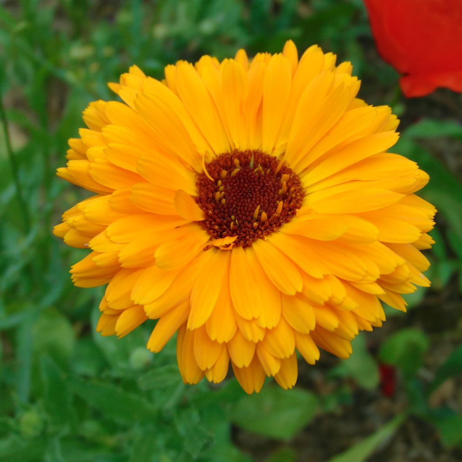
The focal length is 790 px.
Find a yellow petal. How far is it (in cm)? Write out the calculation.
Location: (274, 99)
Endpoints: (268, 153), (281, 54)
Span in the image = √((281 − 268)² + (153 − 54)²) = 100 px
Actual span ≈ 1.9 cm
Depth = focal length × actual span / span in the image = 790 × 1.9 / 100 = 15.0 cm
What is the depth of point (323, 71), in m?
0.143
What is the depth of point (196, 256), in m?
0.141
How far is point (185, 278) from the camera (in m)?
0.136
